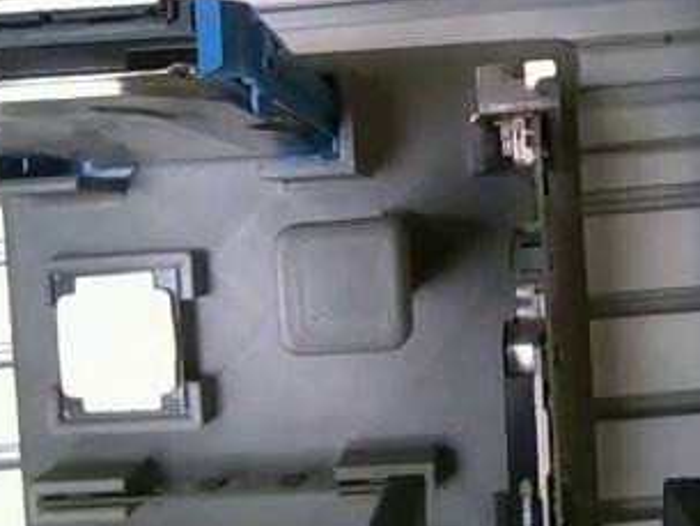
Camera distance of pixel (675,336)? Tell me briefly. Estimated at 330 millimeters.
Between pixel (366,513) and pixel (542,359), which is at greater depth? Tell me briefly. Farther: pixel (366,513)
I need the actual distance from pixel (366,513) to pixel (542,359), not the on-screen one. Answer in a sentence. I'd say 111 millimeters.
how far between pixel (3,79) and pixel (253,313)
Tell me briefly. Looks like 163 millimeters.
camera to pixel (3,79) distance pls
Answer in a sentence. I'd say 200 millimeters.
